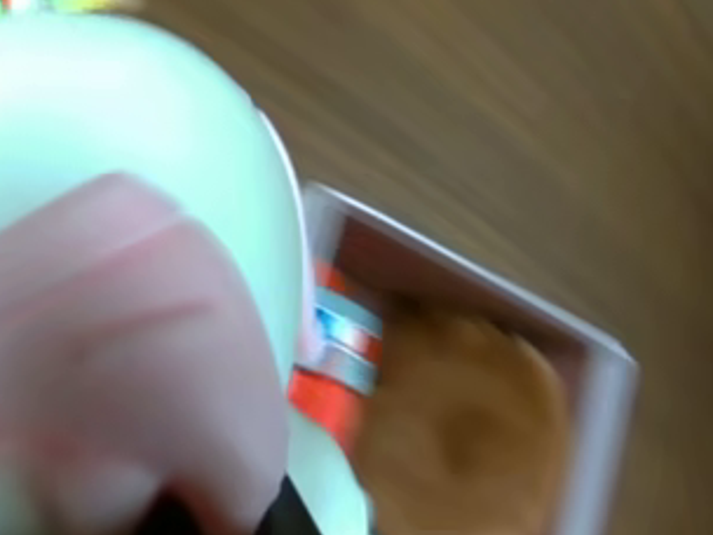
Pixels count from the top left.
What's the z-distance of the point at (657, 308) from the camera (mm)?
562 mm, roughly.
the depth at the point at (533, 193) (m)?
About 0.454 m from the camera.
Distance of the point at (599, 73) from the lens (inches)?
19.5 in from the camera.
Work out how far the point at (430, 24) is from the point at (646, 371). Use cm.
Somewhere around 30.0 cm.
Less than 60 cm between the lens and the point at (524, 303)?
yes
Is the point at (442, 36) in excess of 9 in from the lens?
yes
